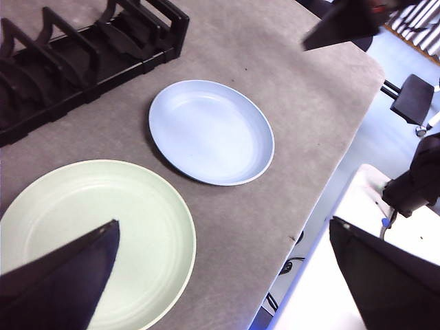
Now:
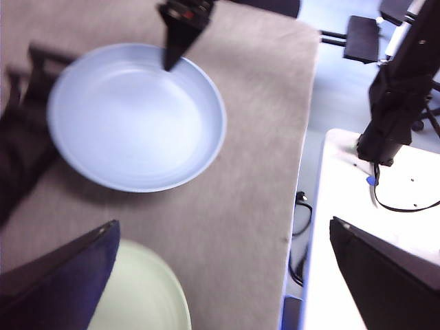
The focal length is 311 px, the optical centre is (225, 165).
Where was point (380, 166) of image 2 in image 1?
[398, 213]
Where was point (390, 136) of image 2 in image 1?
[420, 190]
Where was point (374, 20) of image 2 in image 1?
[432, 87]
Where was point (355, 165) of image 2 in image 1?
[376, 203]
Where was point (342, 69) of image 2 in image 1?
[384, 120]
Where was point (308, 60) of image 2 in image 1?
[367, 95]
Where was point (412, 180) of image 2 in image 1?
[421, 238]
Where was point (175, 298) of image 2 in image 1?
[185, 245]
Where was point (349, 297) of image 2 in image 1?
[330, 311]
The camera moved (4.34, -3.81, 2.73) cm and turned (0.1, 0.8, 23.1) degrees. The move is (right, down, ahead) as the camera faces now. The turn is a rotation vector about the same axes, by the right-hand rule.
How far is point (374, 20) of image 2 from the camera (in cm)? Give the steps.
In image 1: (432, 87)
Lens distortion: small
Corrected for the turn = (432, 87) rotated by (-0.1, -0.8, -23.1) degrees = (379, 15)
Shift in x = 379 - 374 = 5 px, too small to triangulate
Depth ≈ 155.6 cm
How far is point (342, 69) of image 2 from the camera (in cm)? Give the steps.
In image 1: (384, 120)
Lens distortion: small
Corrected for the turn = (384, 120) rotated by (-0.1, -0.8, -23.1) degrees = (349, 63)
Shift in x = 349 - 342 = 7 px, too small to triangulate
Depth ≈ 198.0 cm
